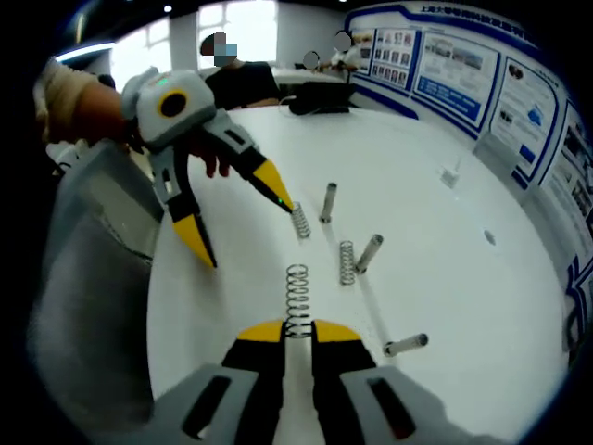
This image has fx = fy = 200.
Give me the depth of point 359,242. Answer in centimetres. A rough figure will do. 24 centimetres.
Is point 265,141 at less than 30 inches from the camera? Yes.
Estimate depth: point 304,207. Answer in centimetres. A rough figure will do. 27 centimetres.
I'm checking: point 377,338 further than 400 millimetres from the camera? No.
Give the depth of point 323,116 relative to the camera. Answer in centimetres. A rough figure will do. 56 centimetres.
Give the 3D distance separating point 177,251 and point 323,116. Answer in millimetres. 574 millimetres.
